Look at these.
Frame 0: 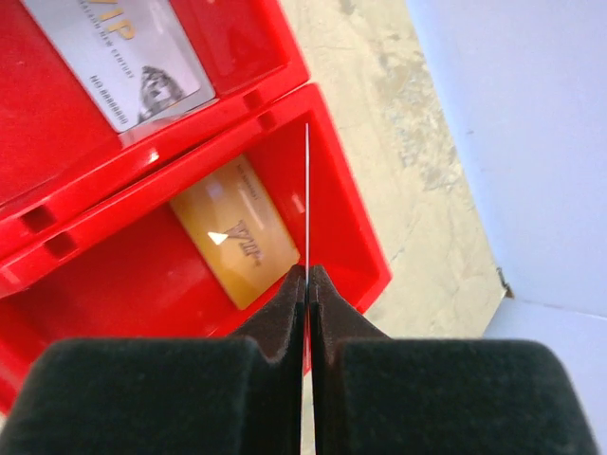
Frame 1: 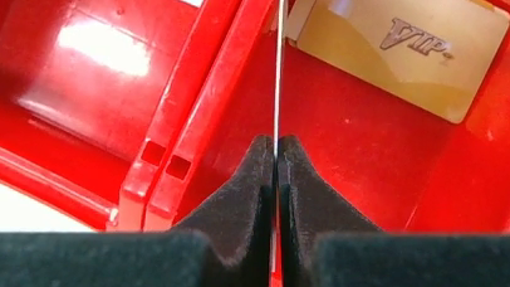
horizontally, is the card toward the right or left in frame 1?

right

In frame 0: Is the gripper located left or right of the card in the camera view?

right

